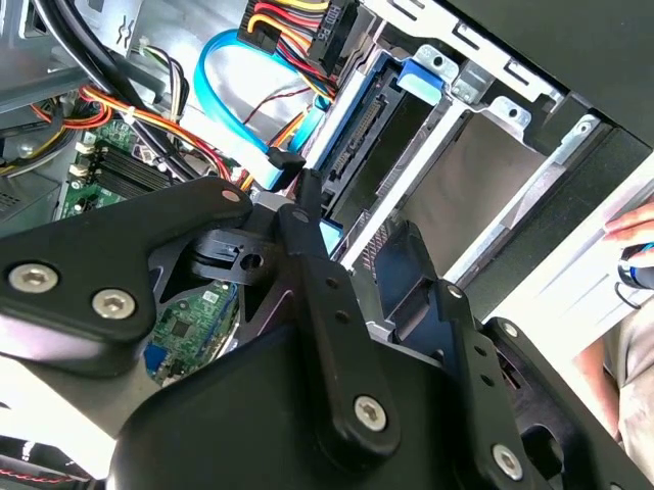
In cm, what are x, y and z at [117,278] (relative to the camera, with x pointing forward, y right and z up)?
(7.0, -3.7, -0.6)

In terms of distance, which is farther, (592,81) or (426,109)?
(426,109)

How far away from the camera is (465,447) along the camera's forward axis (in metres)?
0.070

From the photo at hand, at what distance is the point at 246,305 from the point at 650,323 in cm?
56.7

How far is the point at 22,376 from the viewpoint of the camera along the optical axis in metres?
0.060

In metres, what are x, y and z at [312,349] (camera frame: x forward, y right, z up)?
(0.075, -0.003, -0.020)

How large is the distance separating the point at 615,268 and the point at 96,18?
0.449 meters

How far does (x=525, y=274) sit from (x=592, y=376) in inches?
18.03

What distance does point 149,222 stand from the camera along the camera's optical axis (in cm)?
8.6

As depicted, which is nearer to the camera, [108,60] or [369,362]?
[369,362]

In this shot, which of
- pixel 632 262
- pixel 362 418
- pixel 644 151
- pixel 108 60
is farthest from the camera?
pixel 632 262

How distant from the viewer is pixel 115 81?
8.25 inches

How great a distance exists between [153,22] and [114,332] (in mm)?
289

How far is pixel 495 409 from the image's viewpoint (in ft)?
0.258

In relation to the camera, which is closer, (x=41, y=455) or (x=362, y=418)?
(x=362, y=418)

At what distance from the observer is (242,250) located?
0.109 metres

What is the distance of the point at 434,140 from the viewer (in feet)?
0.535

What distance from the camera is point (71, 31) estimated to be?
0.596ft

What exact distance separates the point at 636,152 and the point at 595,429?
10.2cm

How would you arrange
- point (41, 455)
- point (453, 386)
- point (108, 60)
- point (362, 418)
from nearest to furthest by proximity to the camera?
point (362, 418)
point (453, 386)
point (108, 60)
point (41, 455)

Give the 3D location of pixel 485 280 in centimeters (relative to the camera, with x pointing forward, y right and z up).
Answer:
(17.3, 6.9, -1.6)

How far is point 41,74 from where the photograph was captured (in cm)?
22.7

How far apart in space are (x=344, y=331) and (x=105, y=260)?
4.6 cm
